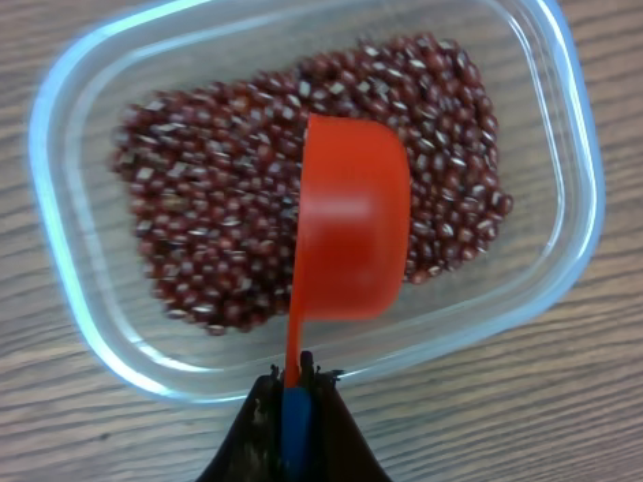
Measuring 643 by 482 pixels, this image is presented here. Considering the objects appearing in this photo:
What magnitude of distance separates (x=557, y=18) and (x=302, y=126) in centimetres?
13.6

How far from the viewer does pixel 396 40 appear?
6.32 inches

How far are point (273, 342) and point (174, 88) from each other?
0.120 metres

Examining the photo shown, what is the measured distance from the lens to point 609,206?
211 millimetres

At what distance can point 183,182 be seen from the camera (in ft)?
0.512

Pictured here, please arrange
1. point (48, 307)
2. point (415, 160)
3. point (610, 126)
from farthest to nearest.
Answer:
point (610, 126), point (48, 307), point (415, 160)

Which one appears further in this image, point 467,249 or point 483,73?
point 483,73

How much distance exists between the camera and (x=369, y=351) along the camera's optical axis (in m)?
0.203

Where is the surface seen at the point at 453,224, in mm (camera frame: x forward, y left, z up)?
(168, -50, 6)

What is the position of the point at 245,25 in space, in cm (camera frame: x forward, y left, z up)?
(19.2, 3.4, 9.5)

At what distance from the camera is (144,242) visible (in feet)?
0.505

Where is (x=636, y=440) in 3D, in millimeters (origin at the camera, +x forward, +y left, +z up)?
(217, -152, -96)

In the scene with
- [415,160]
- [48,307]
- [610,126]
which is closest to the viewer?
[415,160]

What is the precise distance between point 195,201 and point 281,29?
0.299ft

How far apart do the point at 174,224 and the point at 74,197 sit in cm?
6.5

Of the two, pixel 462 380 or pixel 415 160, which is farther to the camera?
pixel 462 380

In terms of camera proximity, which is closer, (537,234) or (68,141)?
(68,141)

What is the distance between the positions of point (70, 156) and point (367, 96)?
0.129 m

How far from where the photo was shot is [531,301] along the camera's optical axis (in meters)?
0.209

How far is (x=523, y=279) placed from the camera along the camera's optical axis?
8.22 inches

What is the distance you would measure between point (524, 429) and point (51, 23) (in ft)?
0.922

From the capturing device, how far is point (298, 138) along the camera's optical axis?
16.6 cm

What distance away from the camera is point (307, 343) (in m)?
0.200
